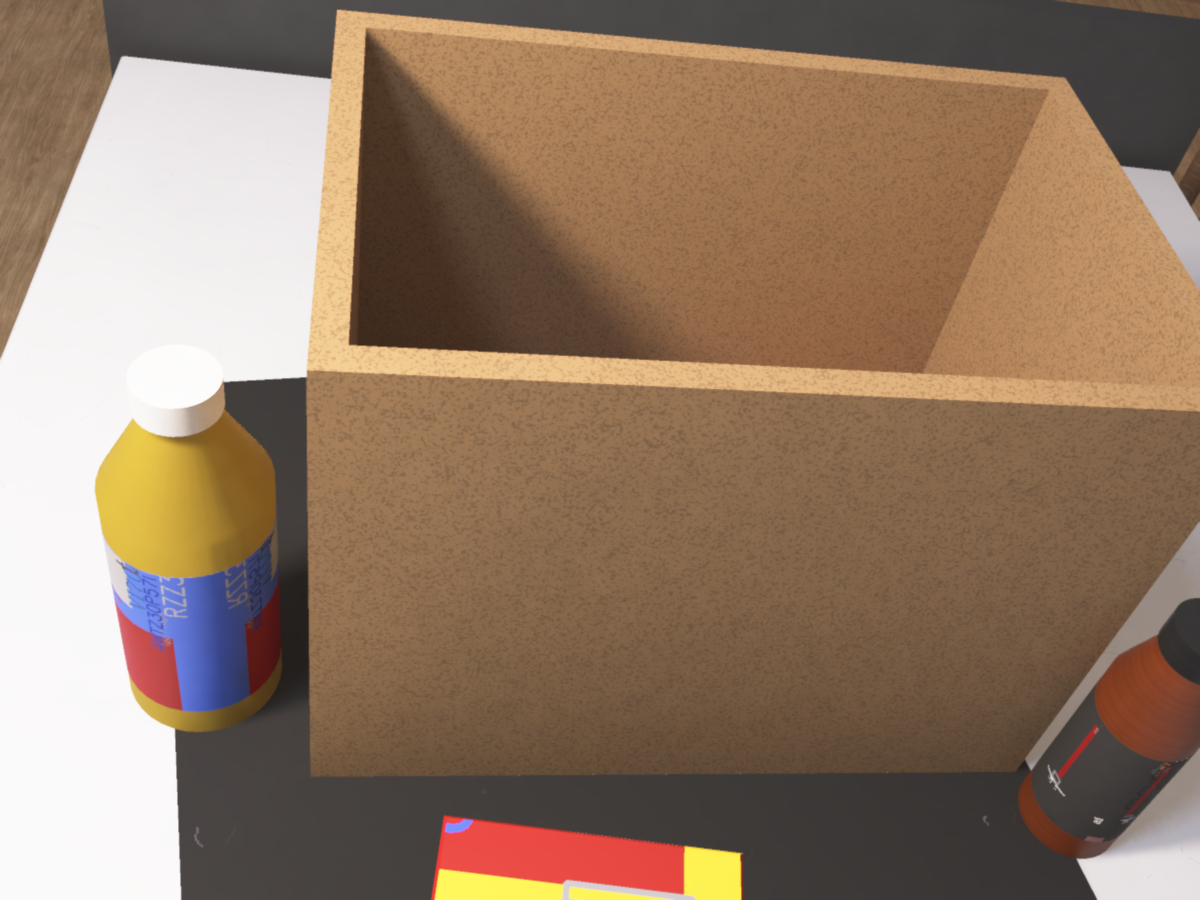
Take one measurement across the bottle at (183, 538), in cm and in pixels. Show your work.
Real size: about 5.8 cm
Edge pixels: (106, 552), (276, 522)
Size in pixels = sqrt((276 - 106)^2 + (552 - 522)^2) = 173 px
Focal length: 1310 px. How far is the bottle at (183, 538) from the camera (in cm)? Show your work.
Distance = focal length * real size / size in pixels = 1310 * 5.8 / 173 = 43.9 cm
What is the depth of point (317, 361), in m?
0.36
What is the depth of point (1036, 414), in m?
0.40
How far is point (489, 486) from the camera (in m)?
0.40
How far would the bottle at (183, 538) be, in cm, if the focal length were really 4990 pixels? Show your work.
Distance = focal length * real size / size in pixels = 4990 * 5.8 / 173 = 167.3 cm
